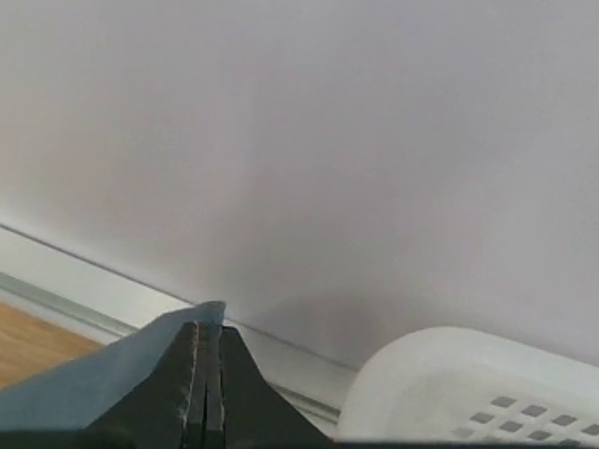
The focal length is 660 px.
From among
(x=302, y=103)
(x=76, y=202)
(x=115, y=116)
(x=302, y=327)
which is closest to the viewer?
(x=302, y=103)

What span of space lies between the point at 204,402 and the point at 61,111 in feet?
0.477

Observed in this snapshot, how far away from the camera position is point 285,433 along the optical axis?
0.085 metres

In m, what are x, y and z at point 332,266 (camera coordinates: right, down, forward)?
(0.011, 0.015, 0.241)

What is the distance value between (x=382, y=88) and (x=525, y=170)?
0.041 m

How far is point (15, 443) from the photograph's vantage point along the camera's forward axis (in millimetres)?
33

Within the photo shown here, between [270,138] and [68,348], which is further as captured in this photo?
[68,348]

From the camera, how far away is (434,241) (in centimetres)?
20.7

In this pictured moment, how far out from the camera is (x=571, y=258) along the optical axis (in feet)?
0.636

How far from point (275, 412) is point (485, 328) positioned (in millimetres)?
166

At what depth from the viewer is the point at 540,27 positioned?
0.441 feet

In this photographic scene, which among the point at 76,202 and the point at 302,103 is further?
the point at 76,202

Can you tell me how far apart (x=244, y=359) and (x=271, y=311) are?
176 mm

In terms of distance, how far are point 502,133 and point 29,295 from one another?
0.729ft

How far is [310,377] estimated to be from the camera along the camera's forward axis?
308mm

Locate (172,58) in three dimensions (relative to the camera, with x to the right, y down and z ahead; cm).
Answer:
(-3.3, -4.3, 17.2)

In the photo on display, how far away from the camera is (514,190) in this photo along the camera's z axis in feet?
0.579

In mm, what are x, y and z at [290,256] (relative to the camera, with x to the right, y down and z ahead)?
(-4, 12, 244)

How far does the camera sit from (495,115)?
156 millimetres

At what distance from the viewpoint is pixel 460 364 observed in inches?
8.17

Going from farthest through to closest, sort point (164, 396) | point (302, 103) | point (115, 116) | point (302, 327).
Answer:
point (302, 327) > point (115, 116) > point (302, 103) > point (164, 396)

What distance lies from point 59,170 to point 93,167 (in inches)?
0.73
